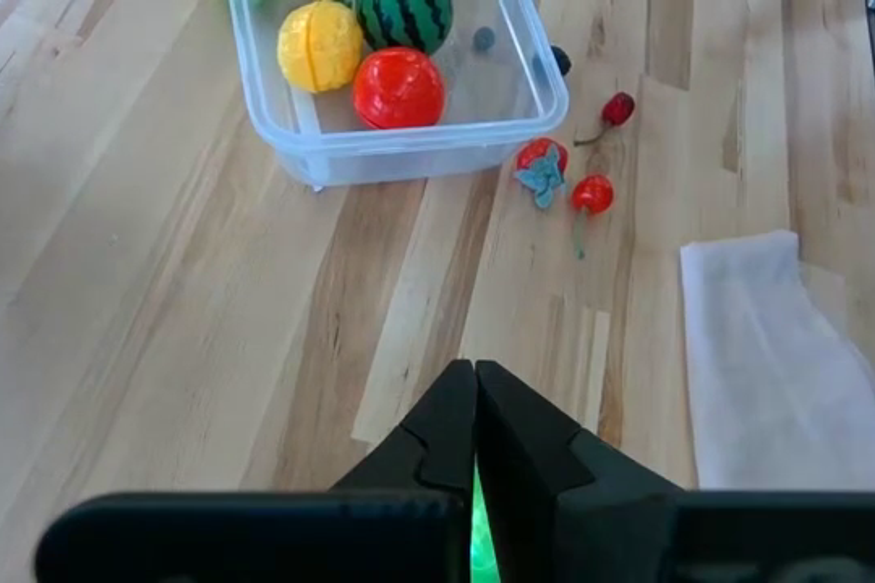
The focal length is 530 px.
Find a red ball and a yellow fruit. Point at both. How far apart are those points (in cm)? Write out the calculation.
Red ball: pixel (396, 86), depth ≈ 30.1 cm
Yellow fruit: pixel (321, 34), depth ≈ 30.4 cm
Offset across the image ≈ 5.4 cm
Depth offset = 30.4 - 30.1 = 0.3 cm
Total distance = √(offset across the image² + depth offset²) = √(5.4² + 0.3²) = 5.4 cm
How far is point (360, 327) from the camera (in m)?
0.28
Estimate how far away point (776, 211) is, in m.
0.38
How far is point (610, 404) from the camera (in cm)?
29.9
